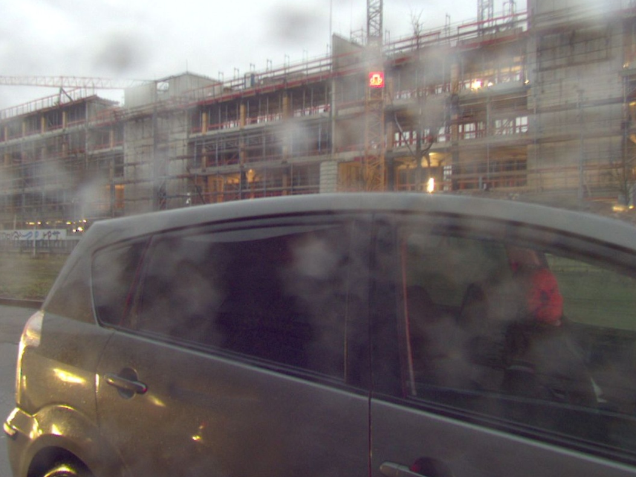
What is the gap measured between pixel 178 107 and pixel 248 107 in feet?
25.2

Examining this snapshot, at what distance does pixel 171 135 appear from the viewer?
65.5 meters

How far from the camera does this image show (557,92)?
43.8 meters

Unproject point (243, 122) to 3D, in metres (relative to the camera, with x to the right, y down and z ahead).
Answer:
(-7.52, -11.31, 59.90)

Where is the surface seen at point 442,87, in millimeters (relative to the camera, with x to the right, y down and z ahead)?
(2035, -2448, 10445)

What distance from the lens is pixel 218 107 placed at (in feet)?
203

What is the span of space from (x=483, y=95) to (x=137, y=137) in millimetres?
40242

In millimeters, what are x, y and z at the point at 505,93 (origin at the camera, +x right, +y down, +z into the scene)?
(13310, -10192, 45779)

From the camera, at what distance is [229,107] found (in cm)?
6312

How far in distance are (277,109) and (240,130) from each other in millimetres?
5613

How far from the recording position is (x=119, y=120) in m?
70.9

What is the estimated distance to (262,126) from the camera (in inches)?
2291

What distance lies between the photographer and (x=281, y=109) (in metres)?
64.0

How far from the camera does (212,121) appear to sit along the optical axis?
67.6 meters

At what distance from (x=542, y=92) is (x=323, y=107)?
87.5 feet

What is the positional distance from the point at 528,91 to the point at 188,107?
34091 millimetres

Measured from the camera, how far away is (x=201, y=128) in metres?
66.1
